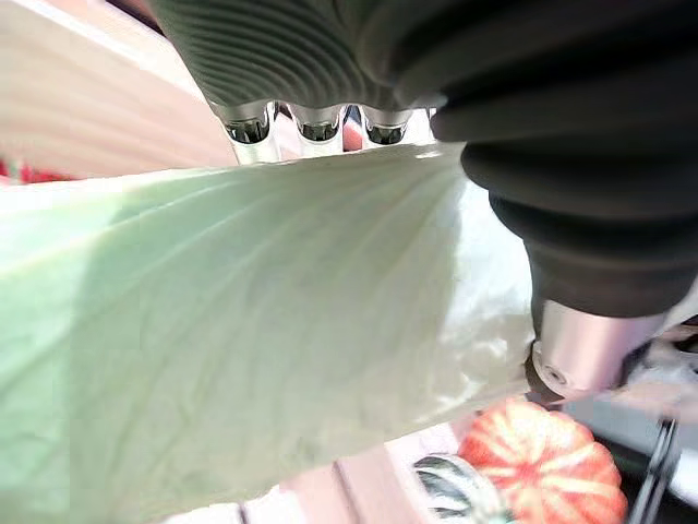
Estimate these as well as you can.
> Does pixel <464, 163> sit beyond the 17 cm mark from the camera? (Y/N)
N
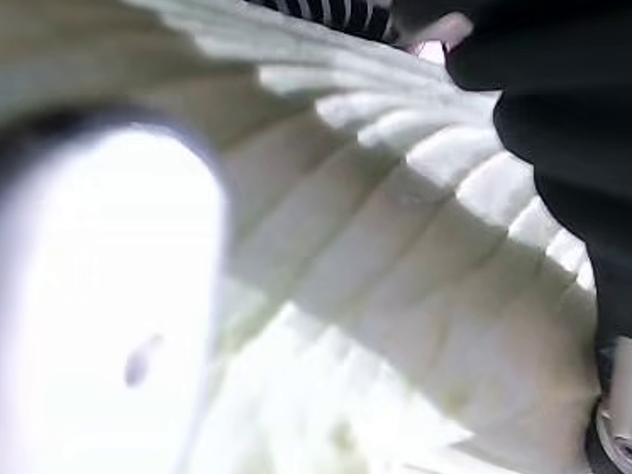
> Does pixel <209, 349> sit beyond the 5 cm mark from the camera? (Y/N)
Y
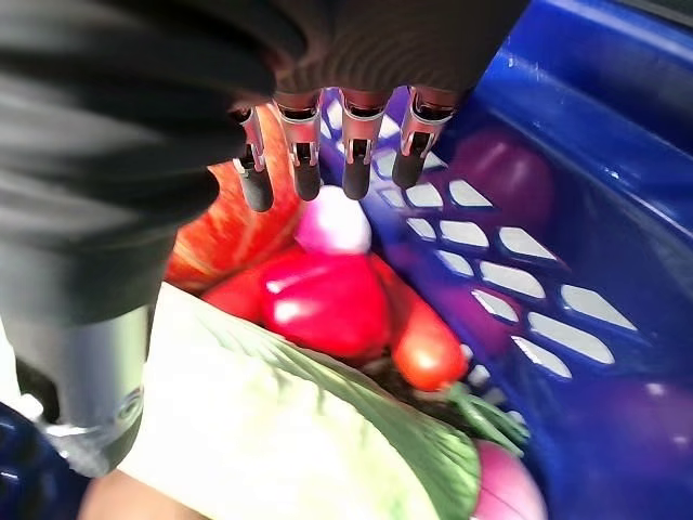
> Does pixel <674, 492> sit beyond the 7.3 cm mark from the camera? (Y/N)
Y
